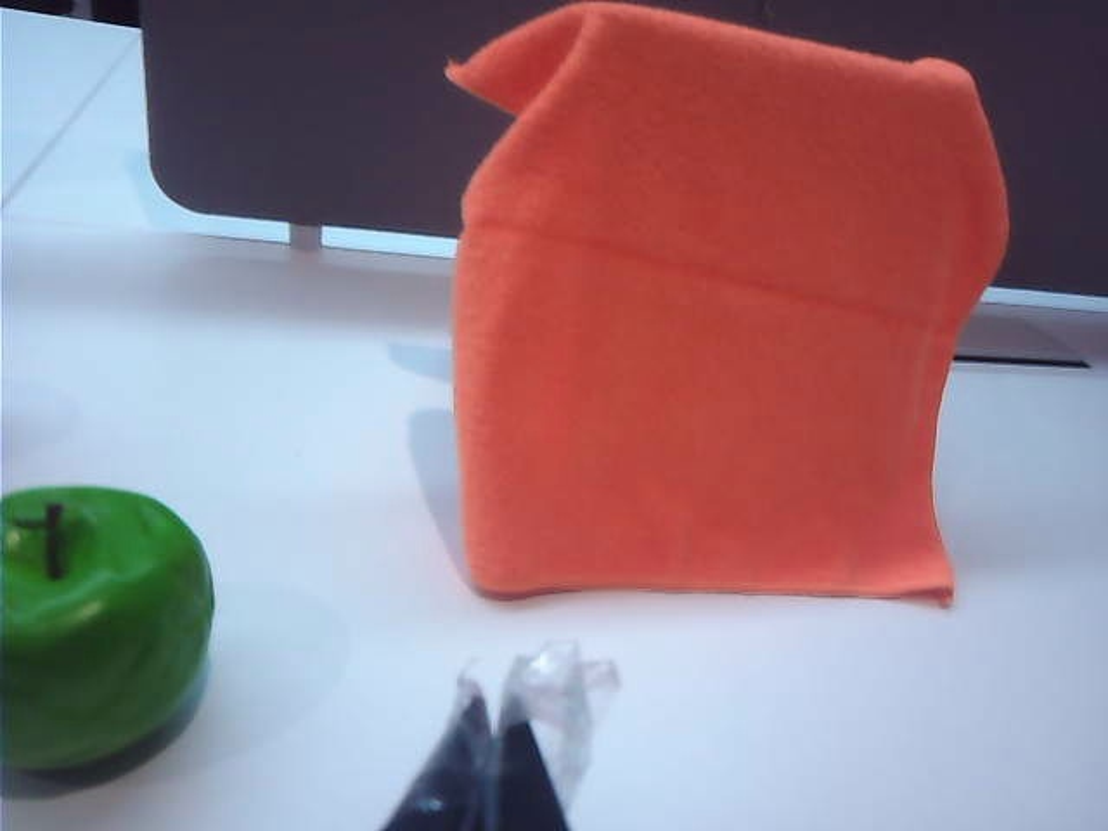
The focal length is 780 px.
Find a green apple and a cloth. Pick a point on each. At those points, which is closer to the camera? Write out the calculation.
Green apple: at (96, 624), depth ≈ 20.8 cm
Cloth: at (710, 347), depth ≈ 34.6 cm
Depths: 20.8 < 34.6
Answer: green apple
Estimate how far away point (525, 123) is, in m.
0.301
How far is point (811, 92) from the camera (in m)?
0.330
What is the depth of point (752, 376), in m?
0.357
